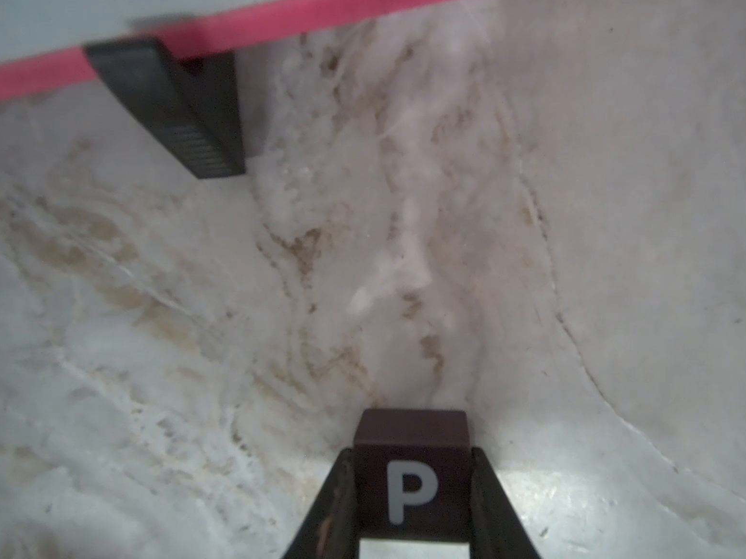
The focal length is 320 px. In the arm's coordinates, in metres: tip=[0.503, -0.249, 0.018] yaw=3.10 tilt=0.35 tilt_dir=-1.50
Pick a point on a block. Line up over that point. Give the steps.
Block: pixel (413, 455)
Spot straight below the gripper: (416, 465)
Error right in the image ≈ 0.000 m
Error up in the image ≈ 0.011 m
Image right, in the arm's axes = (cos(yaw), sin(yaw)) = (cos(3.10), sin(3.10)) = (-0.999, 0.042)
Image up, in the arm's axes = (-sin(yaw), cos(yaw)) = (-0.042, -0.999)
Move = error right × image right + error up × image up = 0.000 × (-0.999, 0.042) + 0.011 × (-0.042, -0.999) = (0.000, -0.011) m
New position = tip + move = (0.503, -0.249) + (0.000, -0.011) = (0.503, -0.260) m
Distance to move = √(0.000² + (-0.011)²) = 0.011 m
Lined up before the move (within 0.02 m)? 0.011 < 0.02, so yes
